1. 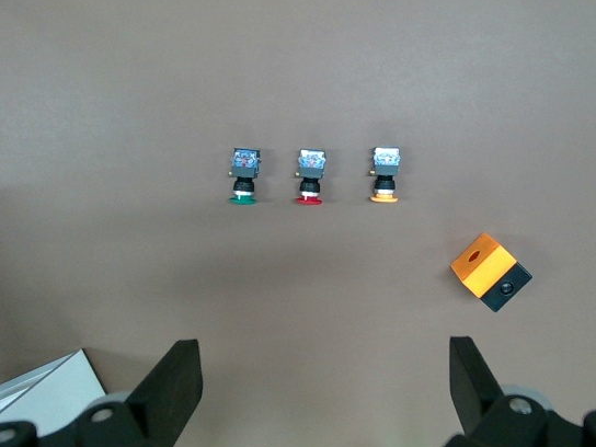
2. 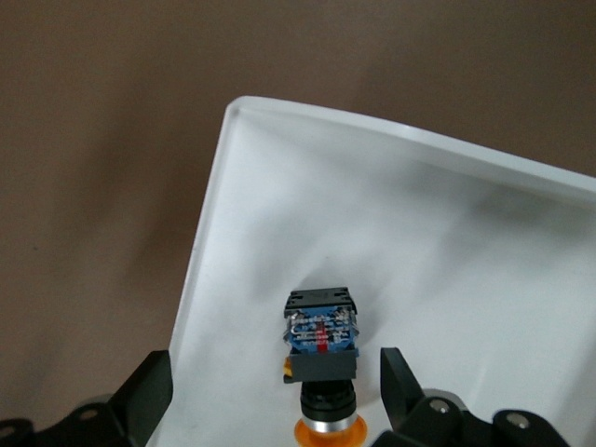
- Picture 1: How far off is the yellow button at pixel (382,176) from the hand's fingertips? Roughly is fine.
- 447 mm
